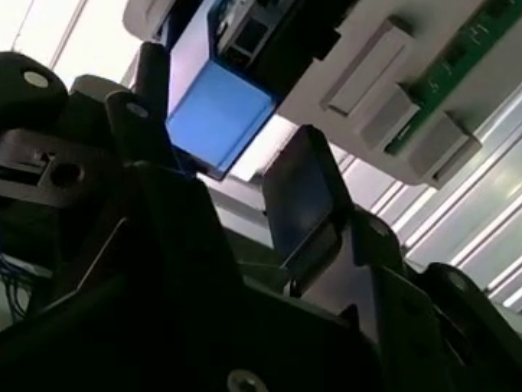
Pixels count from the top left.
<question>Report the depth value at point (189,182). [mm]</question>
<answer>In this image, the depth of point (189,182) is roughly 94 millimeters.</answer>
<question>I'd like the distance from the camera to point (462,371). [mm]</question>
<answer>Point (462,371) has a depth from the camera of 108 millimeters.</answer>
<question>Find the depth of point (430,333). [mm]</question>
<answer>Relative to the camera, point (430,333) sits at a depth of 94 millimeters.</answer>
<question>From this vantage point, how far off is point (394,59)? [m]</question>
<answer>Point (394,59) appears at a camera distance of 0.302 meters.</answer>
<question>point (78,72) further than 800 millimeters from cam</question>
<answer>No.</answer>
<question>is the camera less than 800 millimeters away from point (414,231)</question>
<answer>Yes.</answer>
